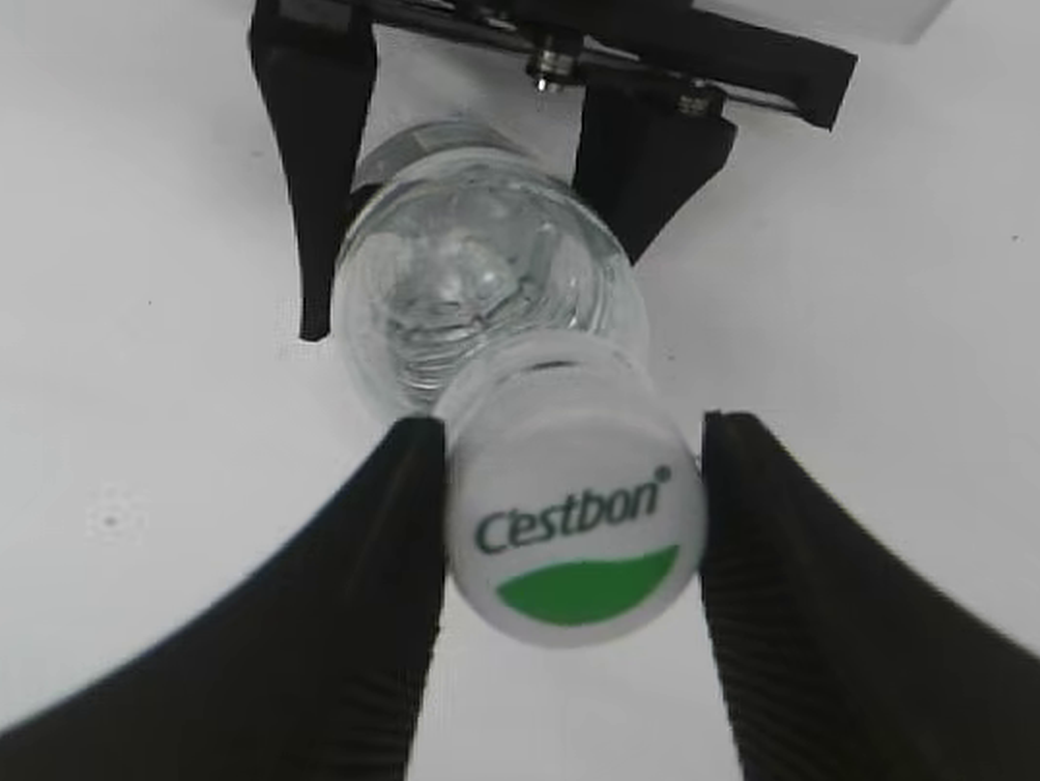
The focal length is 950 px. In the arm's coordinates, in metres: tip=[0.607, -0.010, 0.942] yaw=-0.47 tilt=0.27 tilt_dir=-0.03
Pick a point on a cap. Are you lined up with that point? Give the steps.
Cap: at (573, 534)
Spot straight below the gripper: (577, 492)
Error right in the picture ~ -0.005 m
Error up in the picture ~ 0.004 m
Picture right, in the arm's axes = (cos(yaw), sin(yaw)) = (cos(-0.47), sin(-0.47)) = (0.892, -0.453)
Picture up, in the arm's axes = (-sin(yaw), cos(yaw)) = (0.453, 0.892)
Move = error right * picture right + error up * picture up = -0.005 * (0.892, -0.453) + 0.004 * (0.453, 0.892) = (-0.003, 0.006) m
Goal = tip + move = (0.607, -0.010) + (-0.003, 0.006) = (0.604, -0.004) m
Length of the move = sqrt((-0.003)**2 + 0.006**2) = 0.007 m
Lined up (within 0.02 m)? 0.007 < 0.02, so yes
